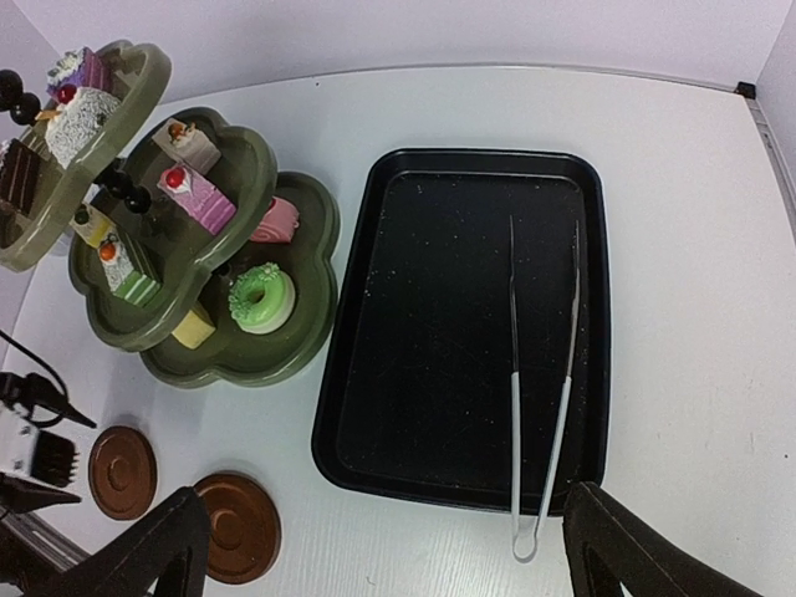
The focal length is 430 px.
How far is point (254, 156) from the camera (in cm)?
31.8
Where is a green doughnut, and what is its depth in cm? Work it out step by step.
Position in the image: (264, 292)
Edges: (238, 323), (286, 275)
Apparent size = √((286 - 238)² + (323 - 275)²) = 68 px
Real size ≈ 6.7 cm
Distance from the camera = focal length × real size / apparent size = 430 × 6.7 / 68 = 42.4 cm
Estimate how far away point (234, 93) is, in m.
0.604
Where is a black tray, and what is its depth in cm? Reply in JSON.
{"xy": [413, 422], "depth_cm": 35.7}
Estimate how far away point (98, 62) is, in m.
0.245
